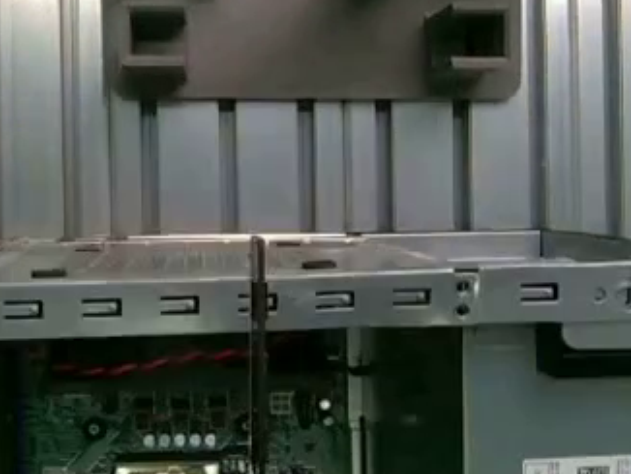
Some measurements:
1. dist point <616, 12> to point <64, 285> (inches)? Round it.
about 13 inches
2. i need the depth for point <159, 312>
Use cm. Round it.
about 21 centimeters
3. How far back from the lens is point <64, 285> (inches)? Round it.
about 8 inches
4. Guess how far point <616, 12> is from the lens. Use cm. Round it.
about 41 centimeters
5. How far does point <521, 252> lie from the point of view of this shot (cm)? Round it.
about 40 centimeters
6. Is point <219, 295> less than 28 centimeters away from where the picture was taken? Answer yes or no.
yes
